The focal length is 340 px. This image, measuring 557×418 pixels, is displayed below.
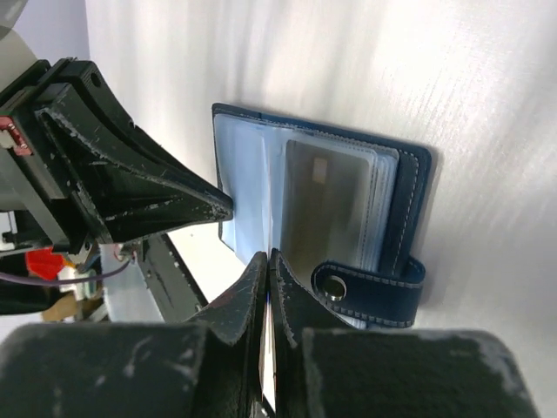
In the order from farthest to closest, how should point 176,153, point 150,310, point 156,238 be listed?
point 150,310
point 156,238
point 176,153

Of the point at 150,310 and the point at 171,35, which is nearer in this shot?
the point at 171,35

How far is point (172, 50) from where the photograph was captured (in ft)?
0.967

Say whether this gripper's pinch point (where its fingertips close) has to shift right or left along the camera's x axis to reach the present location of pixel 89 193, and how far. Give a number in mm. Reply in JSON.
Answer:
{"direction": "left", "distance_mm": 102}

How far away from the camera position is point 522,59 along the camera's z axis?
9.3cm

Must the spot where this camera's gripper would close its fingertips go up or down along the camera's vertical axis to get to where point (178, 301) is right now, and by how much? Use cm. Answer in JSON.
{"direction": "down", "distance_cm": 8.3}

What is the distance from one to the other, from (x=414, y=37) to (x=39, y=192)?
18.7 centimetres

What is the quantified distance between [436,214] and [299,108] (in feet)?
0.285

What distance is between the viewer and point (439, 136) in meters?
0.116

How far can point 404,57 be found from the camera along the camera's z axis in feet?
0.399

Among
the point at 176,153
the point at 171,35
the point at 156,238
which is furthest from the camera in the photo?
the point at 156,238

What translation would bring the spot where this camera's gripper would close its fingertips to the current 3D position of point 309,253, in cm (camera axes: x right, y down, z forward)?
(2.0, 0.2, 3.2)

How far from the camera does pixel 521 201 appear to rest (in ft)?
0.325

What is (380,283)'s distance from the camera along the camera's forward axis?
0.395 ft

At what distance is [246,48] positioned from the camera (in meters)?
0.202

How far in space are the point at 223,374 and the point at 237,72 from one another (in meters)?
0.209

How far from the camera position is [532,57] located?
9.2cm

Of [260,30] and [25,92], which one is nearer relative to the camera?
[25,92]

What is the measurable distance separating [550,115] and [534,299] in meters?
0.053

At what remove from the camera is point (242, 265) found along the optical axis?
253mm

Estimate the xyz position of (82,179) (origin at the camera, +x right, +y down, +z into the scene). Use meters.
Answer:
(-0.107, -0.017, 0.184)

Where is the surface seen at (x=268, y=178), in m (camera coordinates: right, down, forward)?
(-0.006, -0.019, 0.196)

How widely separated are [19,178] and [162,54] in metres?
0.202

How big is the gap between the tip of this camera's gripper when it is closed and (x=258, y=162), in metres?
0.072

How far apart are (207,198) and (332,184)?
92 mm

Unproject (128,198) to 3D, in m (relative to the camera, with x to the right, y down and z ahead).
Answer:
(-0.094, -0.008, 0.212)

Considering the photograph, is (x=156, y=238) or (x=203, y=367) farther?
(x=156, y=238)
